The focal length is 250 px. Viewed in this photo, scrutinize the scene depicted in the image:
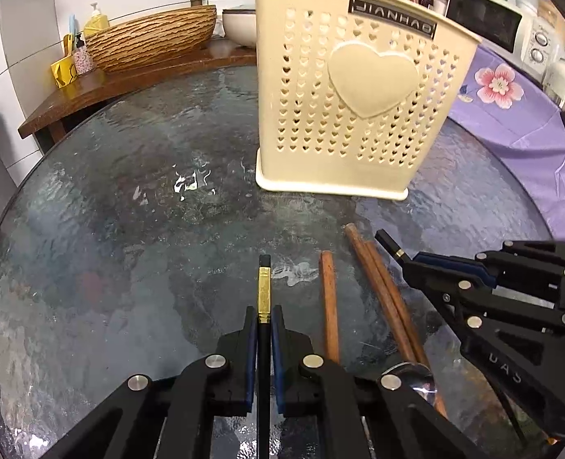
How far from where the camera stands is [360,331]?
13.3 cm

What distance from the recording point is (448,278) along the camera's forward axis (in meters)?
0.115

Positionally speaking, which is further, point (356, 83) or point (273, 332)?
point (356, 83)

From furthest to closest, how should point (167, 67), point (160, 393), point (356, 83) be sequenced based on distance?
point (167, 67) > point (356, 83) > point (160, 393)

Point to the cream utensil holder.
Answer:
[351,94]

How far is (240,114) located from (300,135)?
0.158 metres

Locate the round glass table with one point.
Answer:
(122, 217)

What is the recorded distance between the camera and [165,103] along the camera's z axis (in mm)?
308

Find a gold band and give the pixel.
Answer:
(264, 295)

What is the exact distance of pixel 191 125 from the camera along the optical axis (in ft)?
0.858

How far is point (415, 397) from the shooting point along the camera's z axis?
0.055 metres

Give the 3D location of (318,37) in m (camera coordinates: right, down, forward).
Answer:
(0.021, -0.102, 0.104)

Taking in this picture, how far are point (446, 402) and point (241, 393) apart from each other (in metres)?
0.134

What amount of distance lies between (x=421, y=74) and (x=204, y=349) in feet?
0.669

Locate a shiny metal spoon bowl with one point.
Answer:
[416,375]

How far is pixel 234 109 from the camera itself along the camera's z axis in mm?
293

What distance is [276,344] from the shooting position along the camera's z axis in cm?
8.6

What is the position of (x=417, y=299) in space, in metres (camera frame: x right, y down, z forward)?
(0.093, 0.045, 0.148)

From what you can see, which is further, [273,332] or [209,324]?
[209,324]

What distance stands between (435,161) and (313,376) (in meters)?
0.298

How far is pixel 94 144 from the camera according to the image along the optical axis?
240 mm
